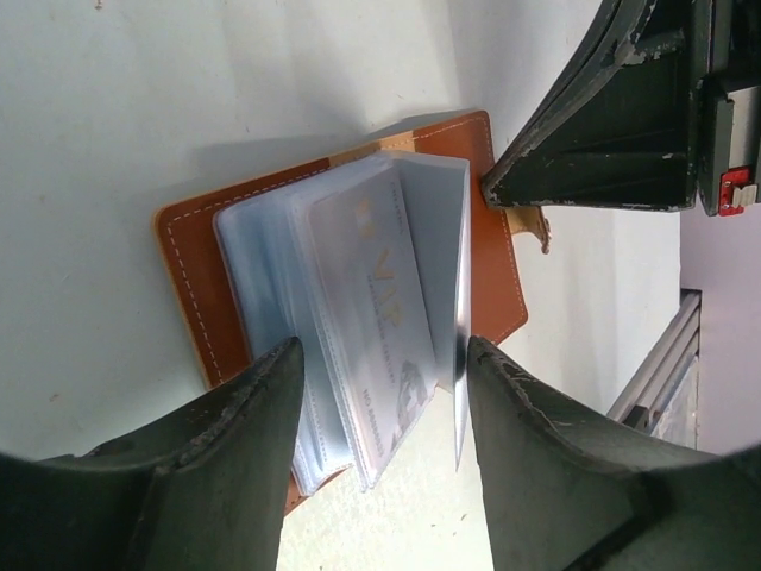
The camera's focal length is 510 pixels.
the pale credit card at pixel (377,297) offset left or right	Left: 0.2 cm
the card holder at pixel (193,262) offset left or right	Left: 5.0 cm
gripper advance to level with the pale credit card at pixel (377,297)	1.4 cm
the card holder at pixel (193,262) distance along gripper axis	0.9 cm
